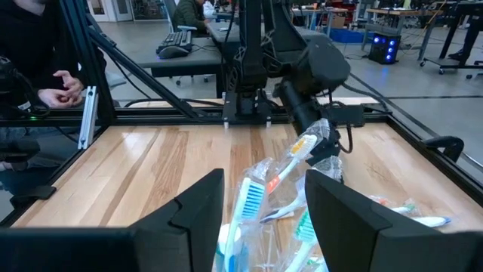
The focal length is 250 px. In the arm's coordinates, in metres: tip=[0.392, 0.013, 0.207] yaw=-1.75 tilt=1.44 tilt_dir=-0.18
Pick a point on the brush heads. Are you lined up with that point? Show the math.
Brush heads: at (253, 200)
Spot straight below the gripper: below the picture
Offset right in the picture ≈ -0.003 m
Offset up in the picture ≈ 0.046 m
Picture right, in the arm's axes = (cos(yaw), sin(yaw)) = (cos(-1.75), sin(-1.75)) = (-0.178, -0.984)
Picture up, in the arm's axes = (-sin(yaw), cos(yaw)) = (0.984, -0.178)
Move = offset right × picture right + offset up × picture up = -0.003 × (-0.178, -0.984) + 0.046 × (0.984, -0.178) = (0.046, -0.005) m
Goal = tip + move = (0.392, 0.013) + (0.046, -0.005) = (0.438, 0.008) m
Length of the move = √(0.046² + (-0.005)²) = 0.046 m
Lined up (within 0.02 m)? 0.046 ≥ 0.02, so no
